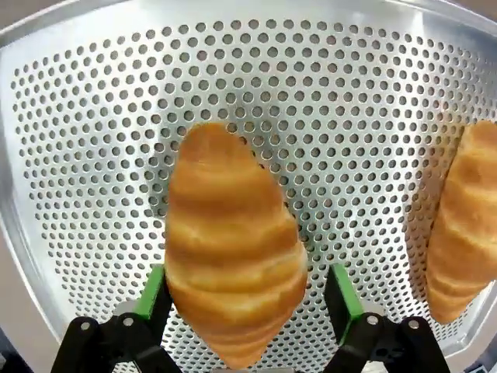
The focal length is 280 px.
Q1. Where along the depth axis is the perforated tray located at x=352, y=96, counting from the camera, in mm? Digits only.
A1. 127

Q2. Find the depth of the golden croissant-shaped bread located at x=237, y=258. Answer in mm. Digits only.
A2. 110

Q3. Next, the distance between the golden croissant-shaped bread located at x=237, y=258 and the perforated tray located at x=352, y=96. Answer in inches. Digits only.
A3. 3.7

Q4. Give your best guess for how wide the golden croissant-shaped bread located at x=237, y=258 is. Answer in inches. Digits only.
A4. 2.4

